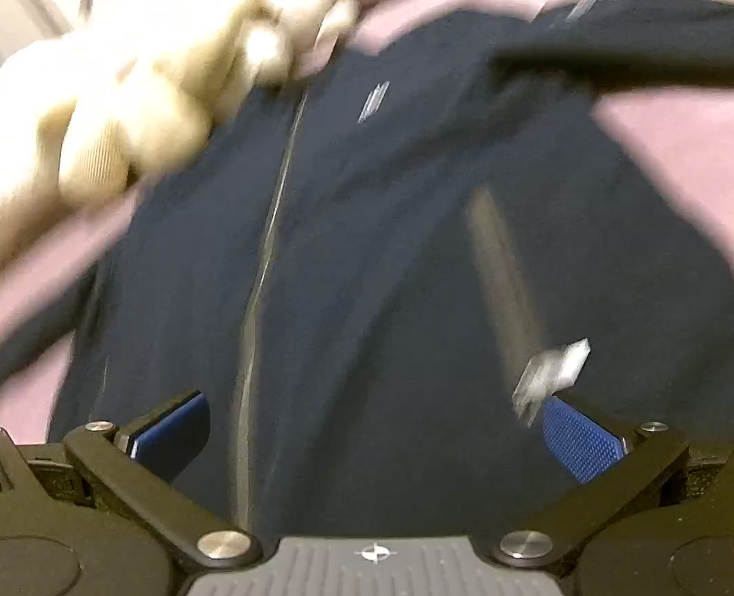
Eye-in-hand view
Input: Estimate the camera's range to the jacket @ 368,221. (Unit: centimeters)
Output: 37.3 centimeters
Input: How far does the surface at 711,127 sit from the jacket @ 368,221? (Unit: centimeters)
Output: 25.6 centimeters
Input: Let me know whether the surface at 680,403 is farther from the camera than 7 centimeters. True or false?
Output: true
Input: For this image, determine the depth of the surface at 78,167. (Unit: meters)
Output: 0.787 meters
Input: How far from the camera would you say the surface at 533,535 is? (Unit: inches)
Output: 2.3 inches
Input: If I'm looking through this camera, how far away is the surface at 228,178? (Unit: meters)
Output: 0.584 meters
